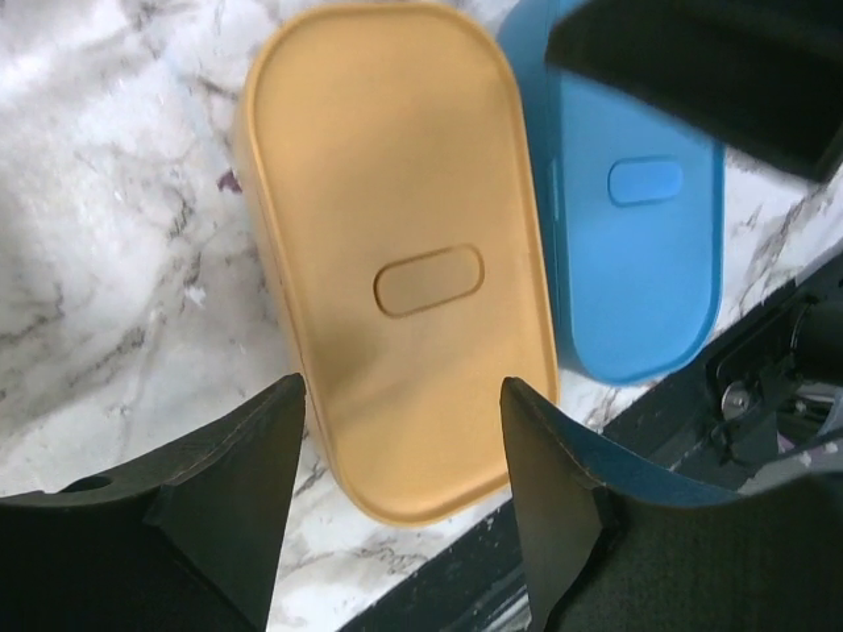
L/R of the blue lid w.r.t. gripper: Right.
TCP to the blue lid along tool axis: 11 cm.
